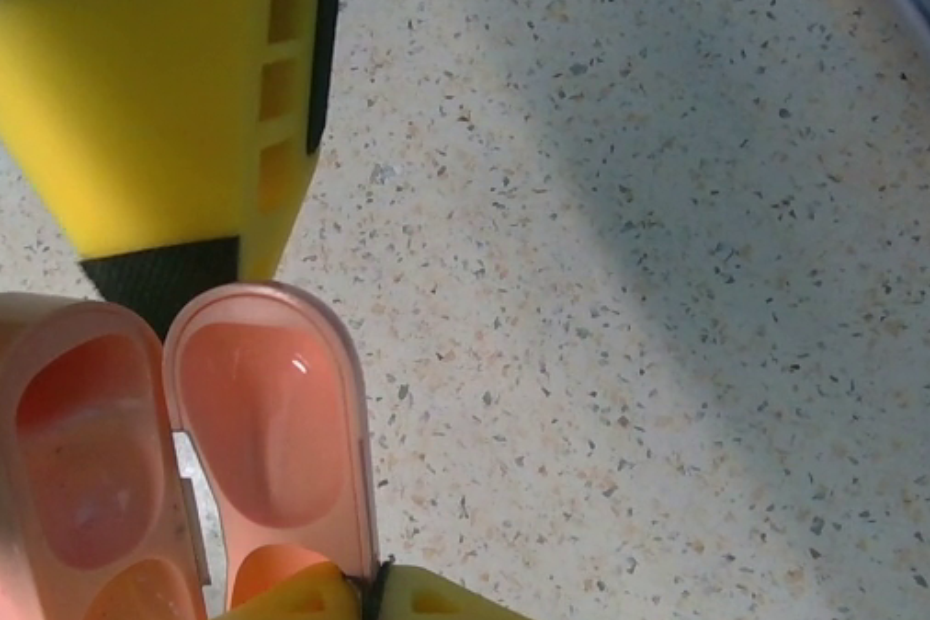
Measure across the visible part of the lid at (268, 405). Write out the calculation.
True size ≈ 3.2 cm
Opposite edges: (242, 284), (298, 545)
Apparent size = √((298 − 242)² + (545 − 284)²) = 267 px
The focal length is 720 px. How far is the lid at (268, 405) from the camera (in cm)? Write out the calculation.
Depth = focal length × true size / apparent size = 720 × 3.2 / 267 = 8.6 cm
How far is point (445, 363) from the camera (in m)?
0.228
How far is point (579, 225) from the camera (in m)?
0.225
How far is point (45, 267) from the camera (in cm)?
26.1
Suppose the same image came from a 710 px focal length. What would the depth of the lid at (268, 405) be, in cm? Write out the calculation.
Depth = focal length × true size / apparent size = 710 × 3.2 / 267 = 8.5 cm
